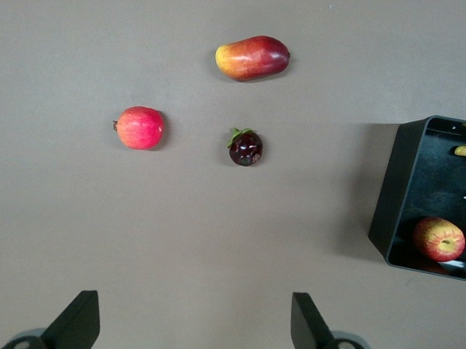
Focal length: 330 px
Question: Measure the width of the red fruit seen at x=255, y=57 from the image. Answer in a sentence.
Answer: The red fruit seen at x=255, y=57 has a width of 6.4 centimeters.

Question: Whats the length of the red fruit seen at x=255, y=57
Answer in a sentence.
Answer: The longest measurement of the red fruit seen at x=255, y=57 is around 11.5 centimeters.

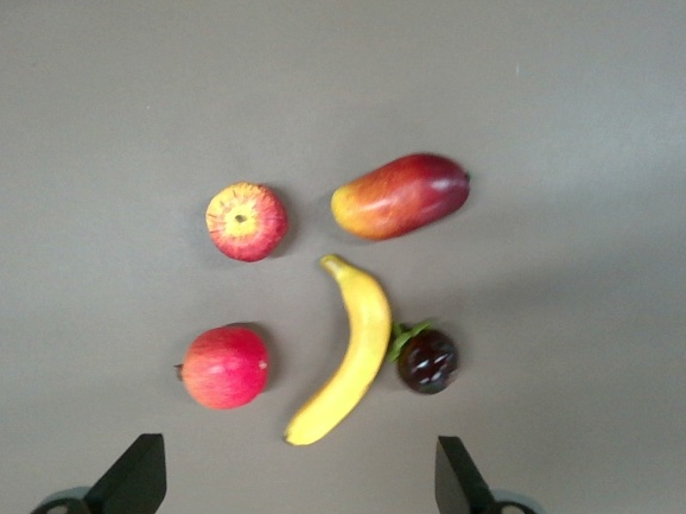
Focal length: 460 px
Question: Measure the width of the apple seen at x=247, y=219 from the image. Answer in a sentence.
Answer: The apple seen at x=247, y=219 has a width of 6.6 centimeters.

